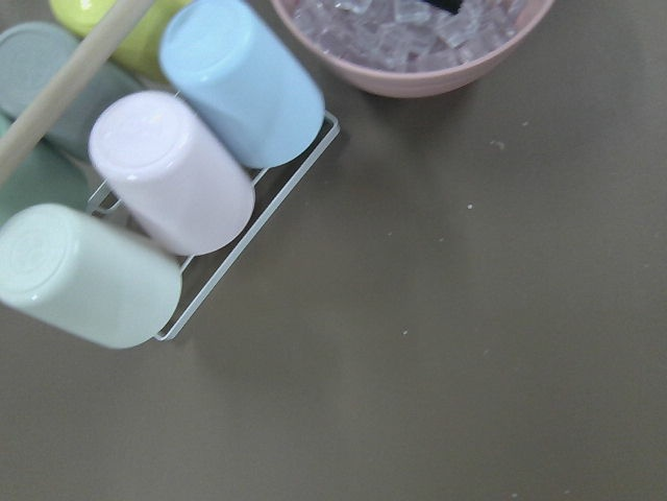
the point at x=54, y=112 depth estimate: 0.234 meters.
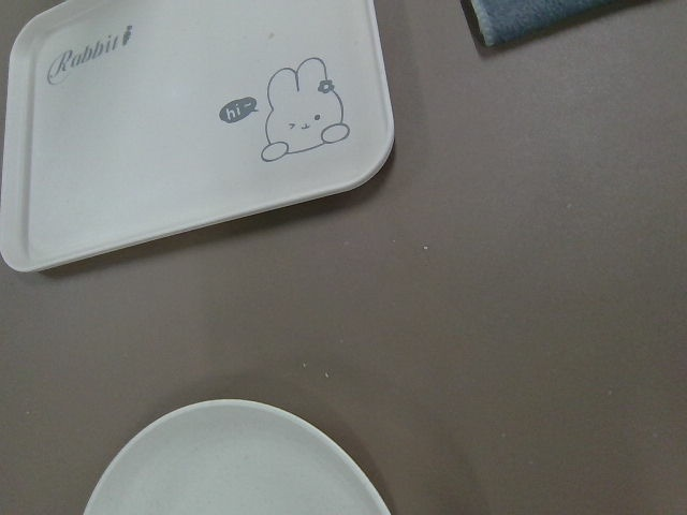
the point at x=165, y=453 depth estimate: 0.281 meters.
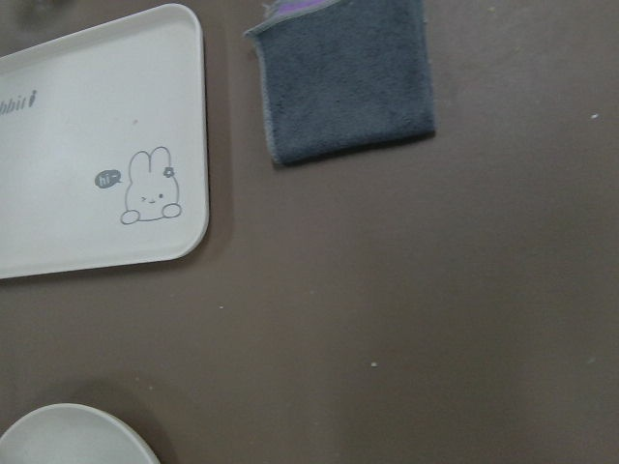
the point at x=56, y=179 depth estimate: 0.418 meters.
